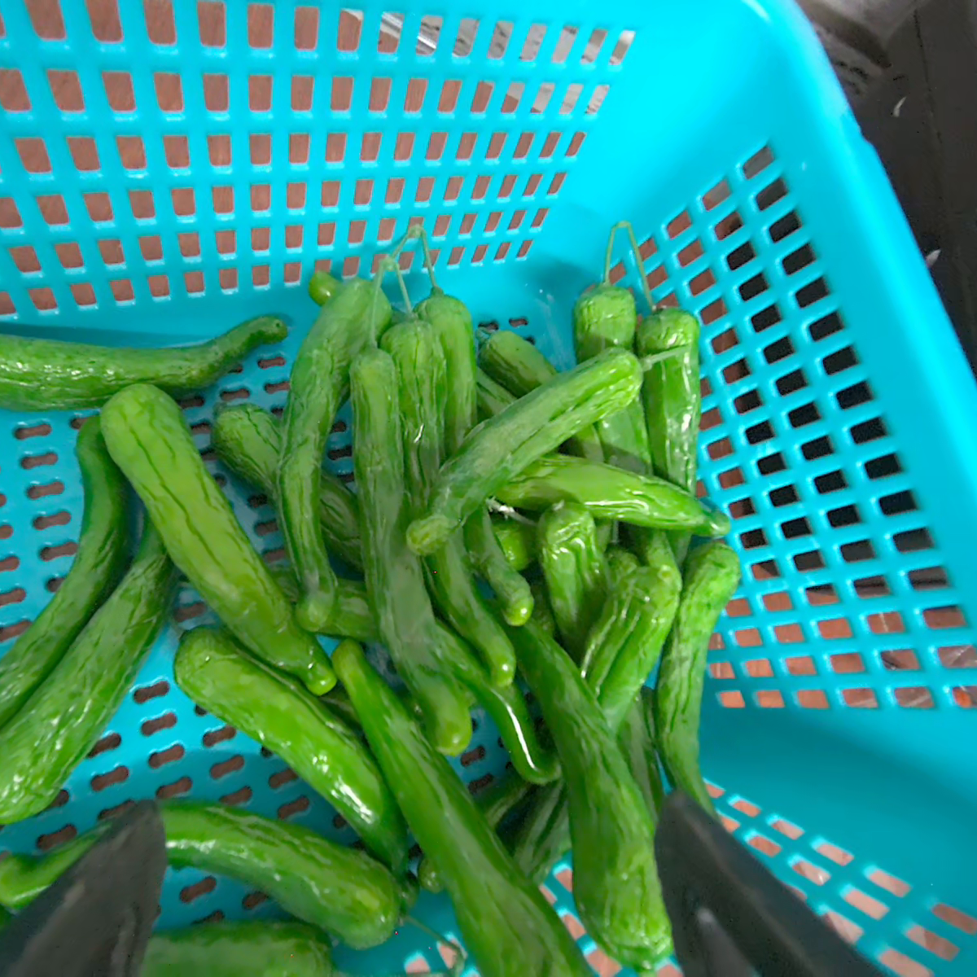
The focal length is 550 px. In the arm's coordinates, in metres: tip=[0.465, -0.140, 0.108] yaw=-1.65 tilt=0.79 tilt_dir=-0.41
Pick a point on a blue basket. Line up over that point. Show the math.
Blue basket: pixel (914, 846)
Going straight down, the gripper lands at: (350, 750)
Error right in the picture ≈ 0.147 m
Error up in the picture ≈ -0.023 m
Picture right, in the arm's axes = (cos(yaw), sin(yaw)) = (cos(-1.65), sin(-1.65)) = (-0.079, -0.997)
Picture up, in the arm's axes = (-sin(yaw), cos(yaw)) = (0.997, -0.079)
Move = error right × picture right + error up × picture up = 0.147 × (-0.079, -0.997) + (-0.023) × (0.997, -0.079) = (-0.035, -0.145) m
Goal = tip + move = (0.465, -0.140) + (-0.035, -0.145) = (0.430, -0.285) m
Length of the move = √((-0.035)² + (-0.145)²) = 0.149 m
Lined up before moving (within 0.02 m)? 0.149 ≥ 0.02, so no
